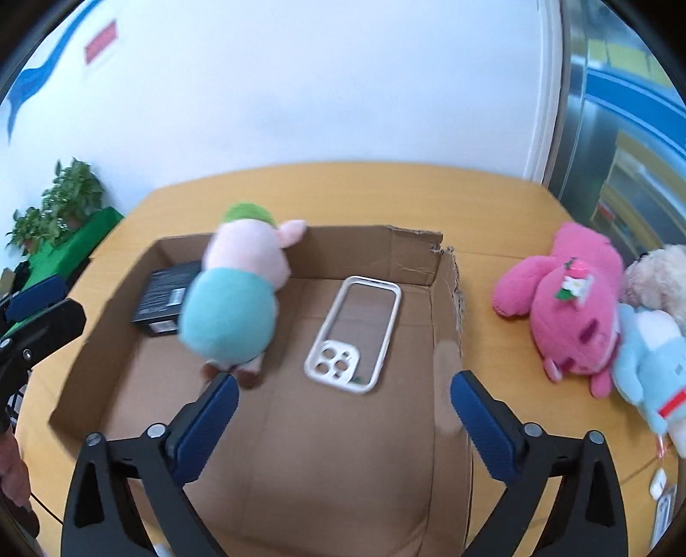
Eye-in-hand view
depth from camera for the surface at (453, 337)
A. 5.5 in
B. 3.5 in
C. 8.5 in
C

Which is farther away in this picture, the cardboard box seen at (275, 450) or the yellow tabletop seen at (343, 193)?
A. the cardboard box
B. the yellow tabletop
B

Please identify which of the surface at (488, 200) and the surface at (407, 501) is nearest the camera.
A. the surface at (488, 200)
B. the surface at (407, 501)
B

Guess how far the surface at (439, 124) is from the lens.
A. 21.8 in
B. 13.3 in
A

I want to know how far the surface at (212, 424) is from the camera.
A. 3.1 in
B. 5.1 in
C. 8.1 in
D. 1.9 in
A

